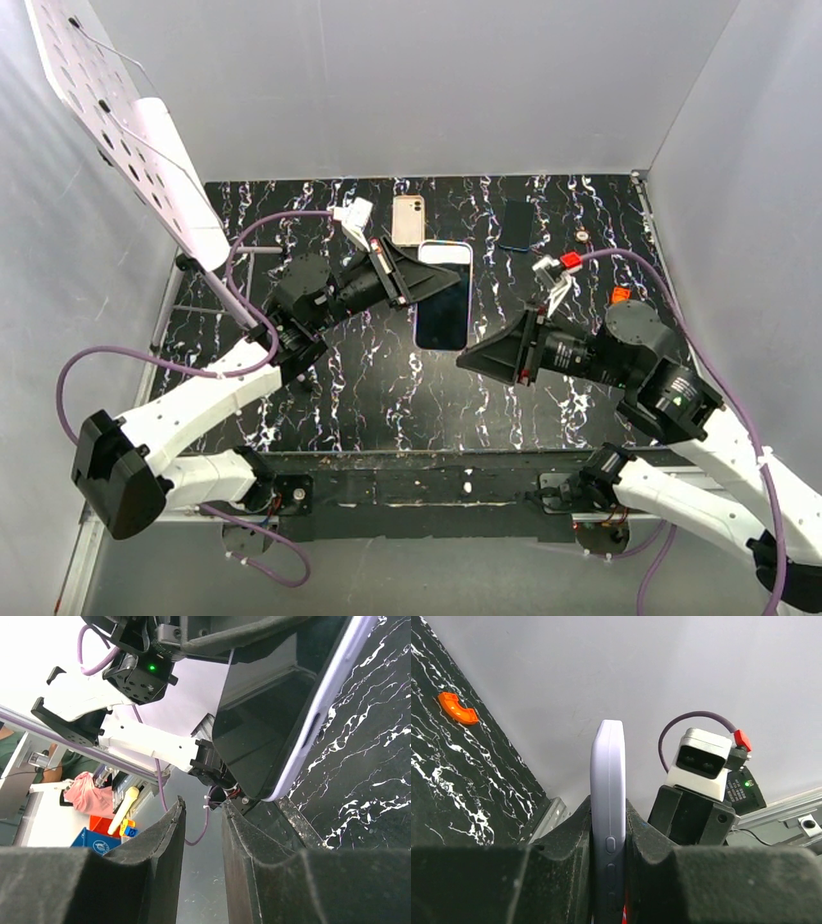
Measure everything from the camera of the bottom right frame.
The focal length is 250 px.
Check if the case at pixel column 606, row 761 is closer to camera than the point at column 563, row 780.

Yes

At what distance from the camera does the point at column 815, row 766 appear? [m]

Approx. 0.664 m

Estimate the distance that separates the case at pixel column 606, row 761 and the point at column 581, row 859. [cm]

Approx. 3.9 cm

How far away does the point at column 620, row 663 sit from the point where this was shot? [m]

Approx. 0.588 m

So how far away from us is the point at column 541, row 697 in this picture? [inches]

Approx. 25.6 in

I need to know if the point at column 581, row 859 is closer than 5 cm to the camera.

No

